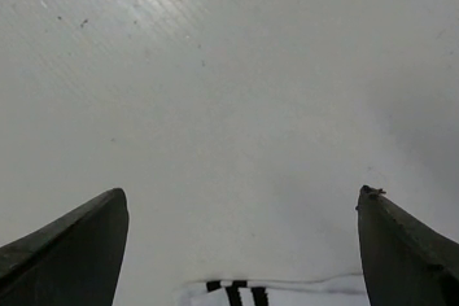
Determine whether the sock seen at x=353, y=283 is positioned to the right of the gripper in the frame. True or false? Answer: True
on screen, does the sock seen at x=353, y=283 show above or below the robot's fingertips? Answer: Below
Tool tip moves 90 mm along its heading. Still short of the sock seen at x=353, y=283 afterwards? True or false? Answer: False
